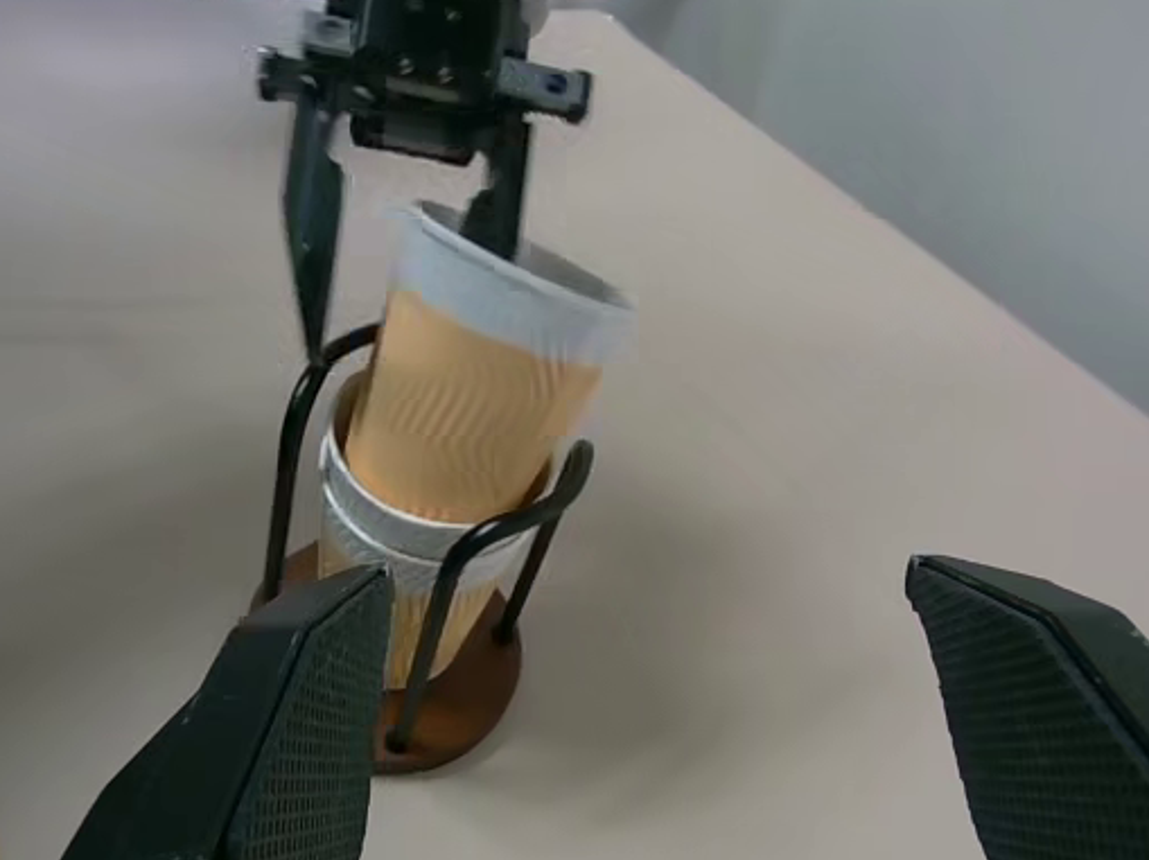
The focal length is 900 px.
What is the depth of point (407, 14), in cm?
22.3
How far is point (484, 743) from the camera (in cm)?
33.6
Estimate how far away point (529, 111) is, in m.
0.243
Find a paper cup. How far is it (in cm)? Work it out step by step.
Pixel: (493, 348)
Edges: (378, 340), (576, 423)
Size in pixels = sqrt((576 - 378)^2 + (423 - 340)^2) = 215 px
Physical size: about 6.1 cm
Distance = focal length * physical size / size in pixels = 900 * 6.1 / 215 = 25.5 cm
